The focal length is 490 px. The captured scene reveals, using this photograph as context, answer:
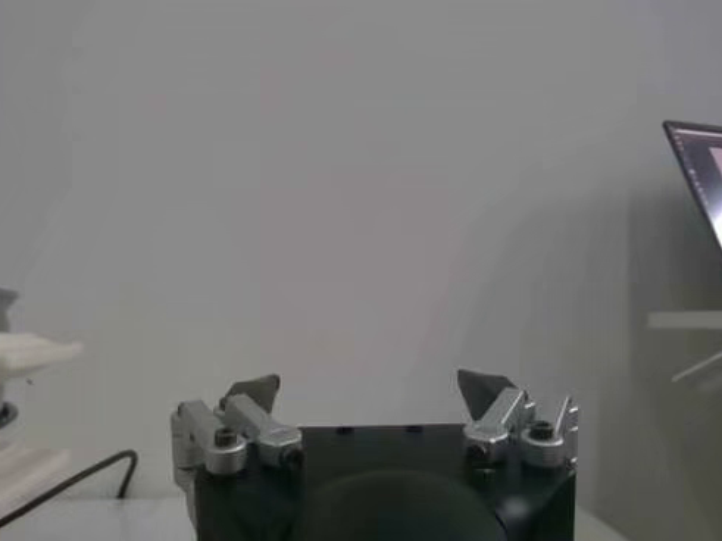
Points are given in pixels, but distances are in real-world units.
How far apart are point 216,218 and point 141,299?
0.415 feet

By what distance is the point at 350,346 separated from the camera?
58.2 centimetres

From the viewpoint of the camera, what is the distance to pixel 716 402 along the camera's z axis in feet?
2.13

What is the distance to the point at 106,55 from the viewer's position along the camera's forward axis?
56.6 centimetres

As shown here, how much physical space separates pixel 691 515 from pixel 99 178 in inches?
33.69

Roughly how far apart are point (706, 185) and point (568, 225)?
155 mm

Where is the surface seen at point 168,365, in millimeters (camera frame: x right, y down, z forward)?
(-221, 109, 551)

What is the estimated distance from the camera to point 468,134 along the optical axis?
623mm

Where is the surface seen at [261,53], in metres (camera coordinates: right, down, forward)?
(-0.122, -0.263, 0.590)

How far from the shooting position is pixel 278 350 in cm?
57.0

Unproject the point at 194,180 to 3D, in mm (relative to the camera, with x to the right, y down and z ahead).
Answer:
(-196, -106, 571)

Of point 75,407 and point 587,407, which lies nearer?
point 75,407

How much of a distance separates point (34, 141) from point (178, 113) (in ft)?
0.54

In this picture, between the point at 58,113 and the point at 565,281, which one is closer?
the point at 58,113

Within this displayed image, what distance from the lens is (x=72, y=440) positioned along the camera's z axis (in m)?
0.53

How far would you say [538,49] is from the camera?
0.65 m

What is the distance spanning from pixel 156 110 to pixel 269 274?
0.23 metres

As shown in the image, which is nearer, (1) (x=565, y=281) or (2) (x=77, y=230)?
(2) (x=77, y=230)

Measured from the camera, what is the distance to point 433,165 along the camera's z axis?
24.15 inches

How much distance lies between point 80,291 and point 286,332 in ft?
0.78

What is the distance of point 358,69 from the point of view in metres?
0.61
